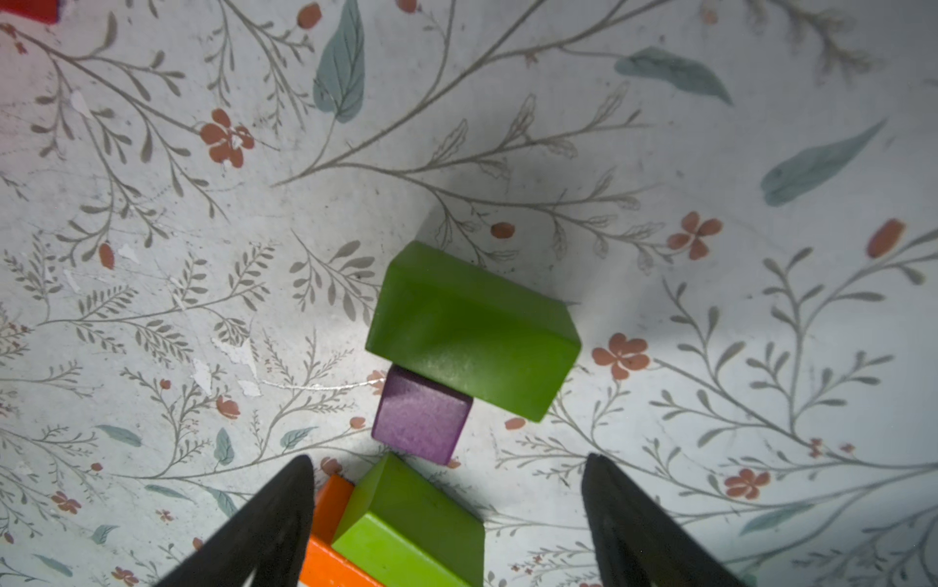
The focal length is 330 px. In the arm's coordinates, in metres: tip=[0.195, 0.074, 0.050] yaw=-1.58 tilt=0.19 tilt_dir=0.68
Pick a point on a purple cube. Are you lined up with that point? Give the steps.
Purple cube: pixel (418, 429)
Spot straight below the gripper: (462, 433)
Error right in the image ≈ -0.016 m
Error up in the image ≈ 0.000 m
Image right, in the arm's axes = (cos(yaw), sin(yaw)) = (cos(-1.58), sin(-1.58)) = (-0.009, -1.000)
Image up, in the arm's axes = (-sin(yaw), cos(yaw)) = (1.000, -0.009)
Move = error right × image right + error up × image up = -0.016 × (-0.009, -1.000) + 0.000 × (1.000, -0.009) = (0.000, 0.016) m
Goal = tip + move = (0.195, 0.074) + (0.000, 0.016) = (0.195, 0.090) m
Distance to move = √(0.000² + 0.016²) = 0.016 m
Lined up (within 0.02 m)? 0.016 < 0.02, so yes
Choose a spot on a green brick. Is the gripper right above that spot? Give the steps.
Green brick: pixel (471, 331)
Spot straight below the gripper: (462, 433)
Error right in the image ≈ 0.002 m
Error up in the image ≈ 0.036 m
Image right, in the arm's axes = (cos(yaw), sin(yaw)) = (cos(-1.58), sin(-1.58)) = (-0.009, -1.000)
Image up, in the arm's axes = (-sin(yaw), cos(yaw)) = (1.000, -0.009)
Move = error right × image right + error up × image up = 0.002 × (-0.009, -1.000) + 0.036 × (1.000, -0.009) = (0.036, -0.002) m
Goal = tip + move = (0.195, 0.074) + (0.036, -0.002) = (0.231, 0.072) m
Distance to move = √(0.036² + (-0.002)²) = 0.036 m
Lined up (within 0.02 m)? 0.036 ≥ 0.02, so no
